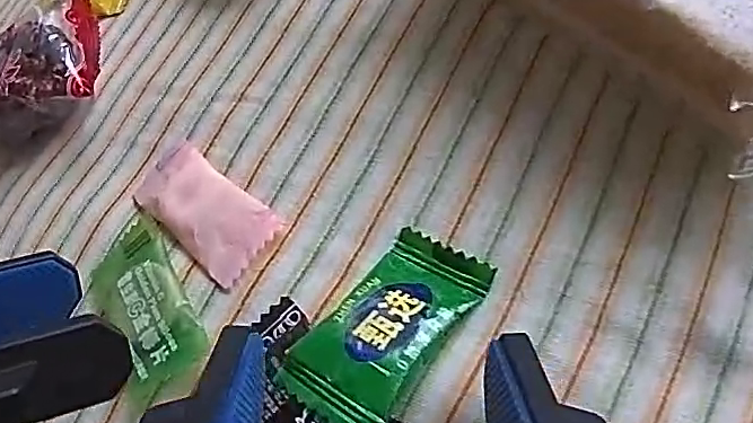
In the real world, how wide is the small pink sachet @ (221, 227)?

2.0 cm.

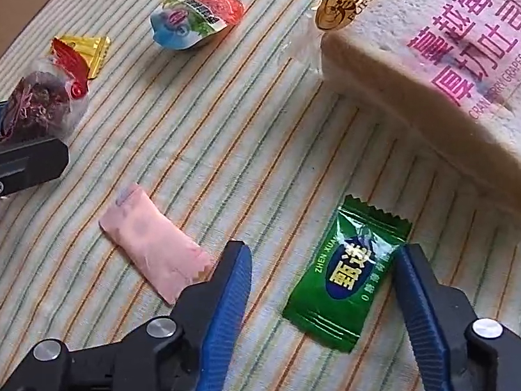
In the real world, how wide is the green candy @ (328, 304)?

2.2 cm.

